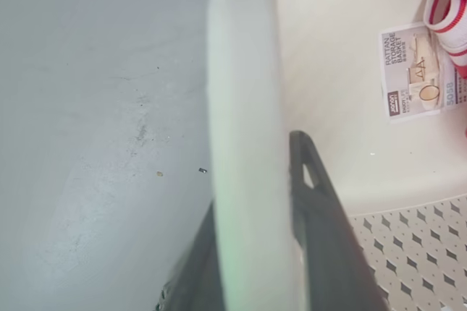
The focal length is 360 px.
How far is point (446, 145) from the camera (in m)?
0.25
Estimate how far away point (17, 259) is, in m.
0.45
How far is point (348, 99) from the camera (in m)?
0.24
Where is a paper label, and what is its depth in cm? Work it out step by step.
Location: (426, 88)
Opposite edges: (414, 24), (431, 114)
Apparent size = √((431 − 414)² + (114 − 24)²) = 92 px
Physical size ≈ 6.3 cm
Depth = focal length × physical size ÷ apparent size = 360 × 6.3 ÷ 92 = 24.7 cm
